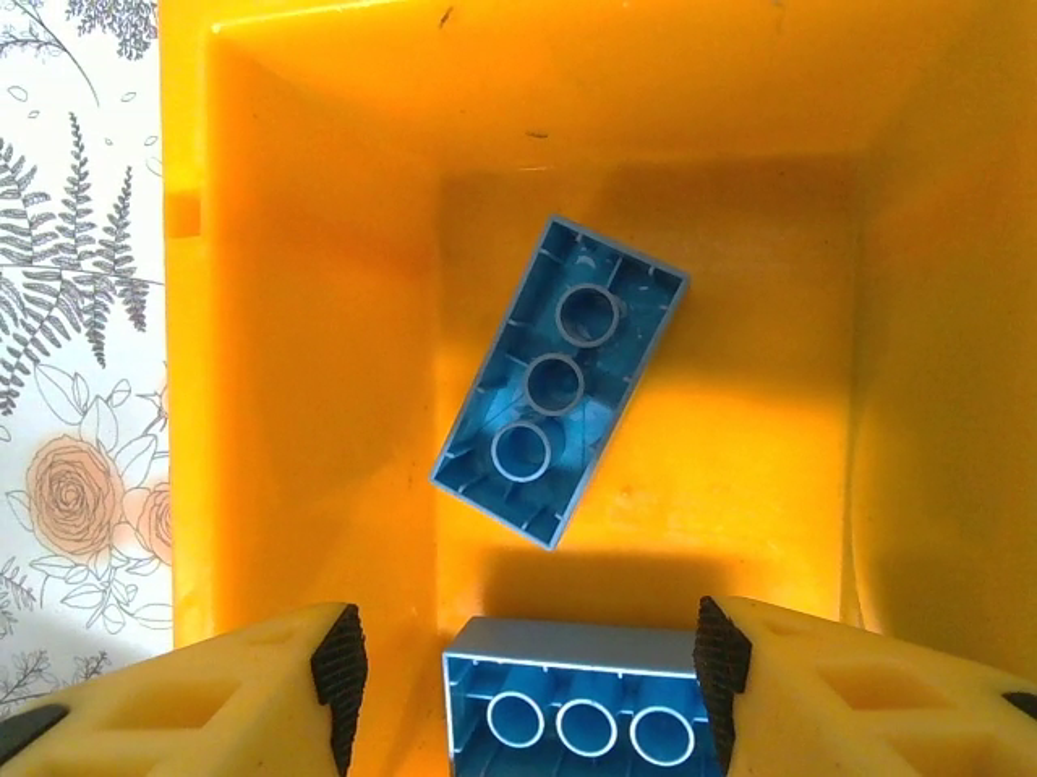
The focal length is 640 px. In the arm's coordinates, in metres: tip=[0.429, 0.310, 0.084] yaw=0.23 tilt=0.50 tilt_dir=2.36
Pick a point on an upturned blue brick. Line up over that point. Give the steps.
Upturned blue brick: at (576, 704)
Spot straight below the gripper: (601, 528)
Offset right in the picture ≈ -0.003 m
Offset up in the picture ≈ -0.033 m
Picture right, in the arm's axes = (cos(yaw), sin(yaw)) = (cos(0.23), sin(0.23)) = (0.974, 0.228)
Picture up, in the arm's axes = (-sin(yaw), cos(yaw)) = (-0.228, 0.974)
Move = offset right × picture right + offset up × picture up = -0.003 × (0.974, 0.228) + (-0.033) × (-0.228, 0.974) = (0.005, -0.033) m
Goal = tip + move = (0.429, 0.310) + (0.005, -0.033) = (0.434, 0.277) m
Distance to move = √(0.005² + (-0.033)²) = 0.033 m
Lined up to begin with (within 0.02 m)? 0.033 ≥ 0.02, so no
